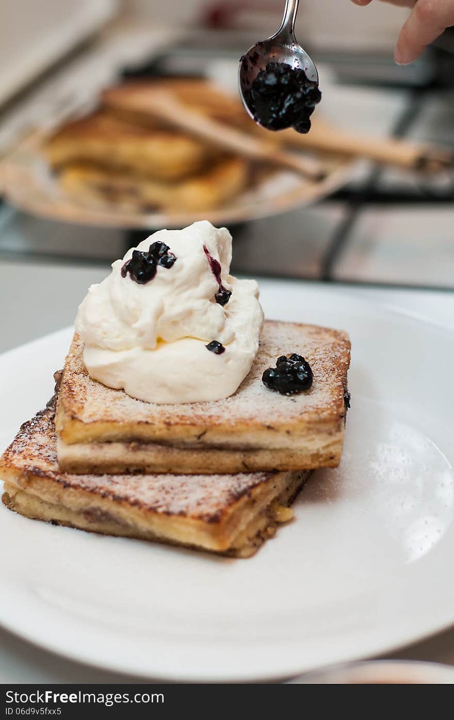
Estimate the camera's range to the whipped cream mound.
43.7cm

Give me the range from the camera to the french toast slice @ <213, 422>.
42.1cm

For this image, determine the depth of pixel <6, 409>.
48.1cm

